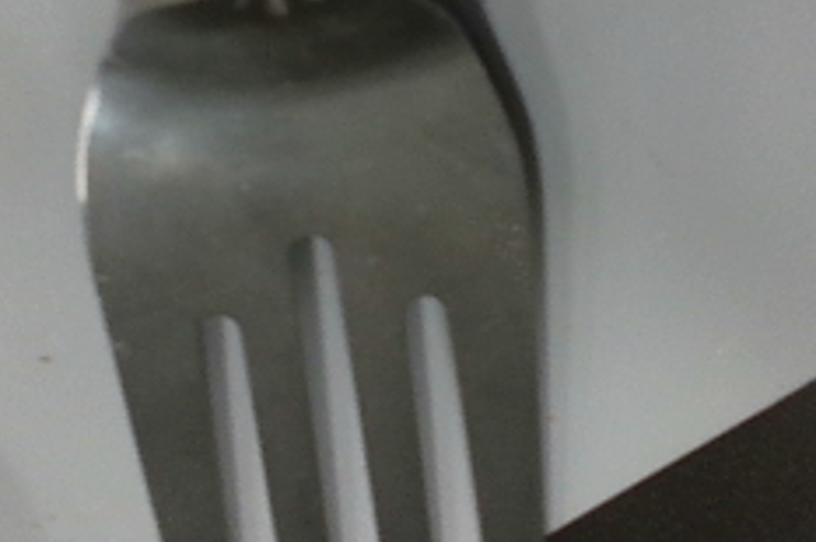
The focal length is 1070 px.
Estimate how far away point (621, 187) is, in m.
0.104
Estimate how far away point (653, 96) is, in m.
0.100
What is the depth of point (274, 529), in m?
0.118
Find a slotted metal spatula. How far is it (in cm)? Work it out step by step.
Position in the image: (292, 110)
Edge pixels: (89, 229), (534, 224)
Span in the image = sqrt((534 - 89)**2 + (229 - 224)**2) = 445 px
Physical span ~ 4.2 cm
Distance = focal length * physical span / span in the image = 1070 * 4.2 / 445 = 10.1 cm
